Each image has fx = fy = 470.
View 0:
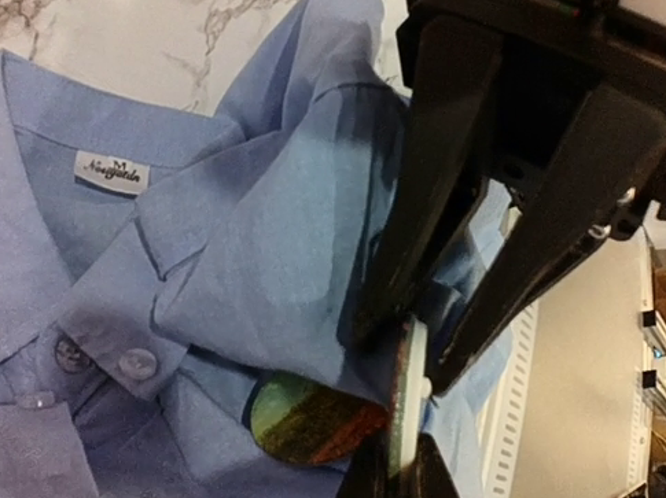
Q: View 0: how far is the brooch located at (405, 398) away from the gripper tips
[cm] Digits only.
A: 2.2
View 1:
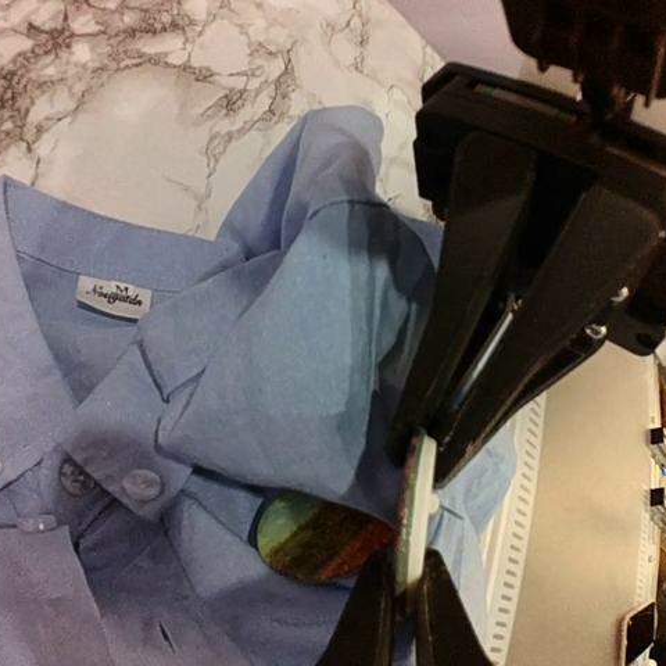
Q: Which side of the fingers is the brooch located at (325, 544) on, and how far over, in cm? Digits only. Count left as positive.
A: 1.9
